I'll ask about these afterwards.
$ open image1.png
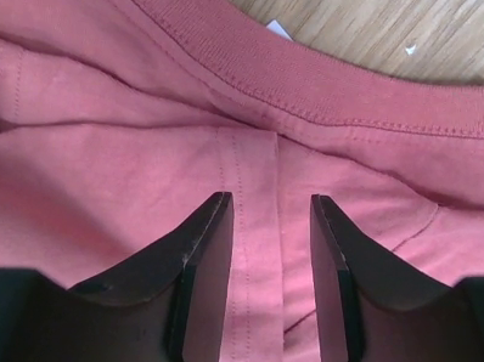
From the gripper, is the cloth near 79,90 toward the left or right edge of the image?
left

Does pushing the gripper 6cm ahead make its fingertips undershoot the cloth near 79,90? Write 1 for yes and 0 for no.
0

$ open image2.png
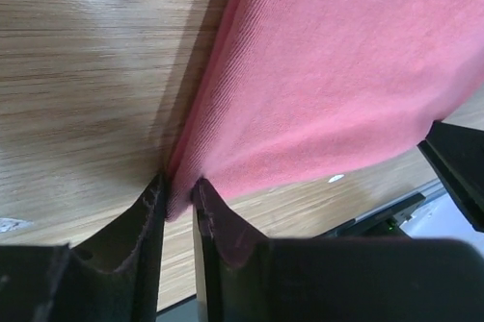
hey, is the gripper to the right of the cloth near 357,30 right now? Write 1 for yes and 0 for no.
0

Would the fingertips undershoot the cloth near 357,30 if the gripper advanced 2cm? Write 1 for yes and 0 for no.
1

